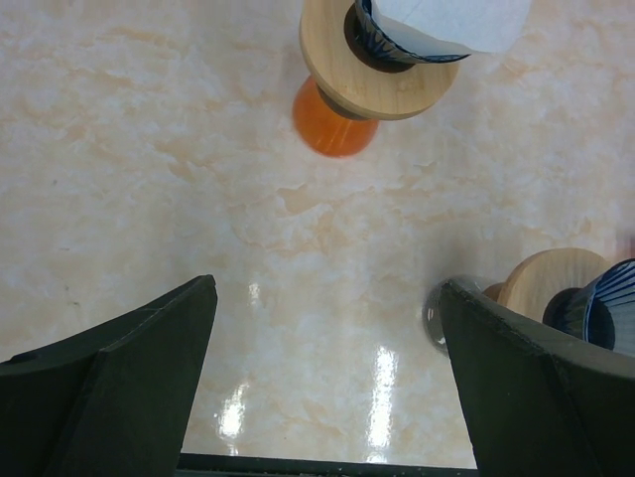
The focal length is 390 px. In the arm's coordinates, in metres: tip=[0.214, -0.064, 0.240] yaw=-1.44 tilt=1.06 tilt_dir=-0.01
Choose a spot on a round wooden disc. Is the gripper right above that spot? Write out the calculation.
Round wooden disc: pixel (371, 93)
Spot straight below the gripper: (270, 299)
Error right in the image ≈ 0.052 m
Error up in the image ≈ 0.135 m
Image right, in the arm's axes = (cos(yaw), sin(yaw)) = (cos(-1.44), sin(-1.44)) = (0.130, -0.991)
Image up, in the arm's axes = (-sin(yaw), cos(yaw)) = (0.991, 0.130)
Move = error right × image right + error up × image up = 0.052 × (0.130, -0.991) + 0.135 × (0.991, 0.130) = (0.141, -0.034) m
New position = tip + move = (0.214, -0.064) + (0.141, -0.034) = (0.355, -0.098) m
Length of the move = √(0.141² + (-0.034)²) = 0.145 m
Lined up (within 0.02 m)? 0.145 ≥ 0.02, so no
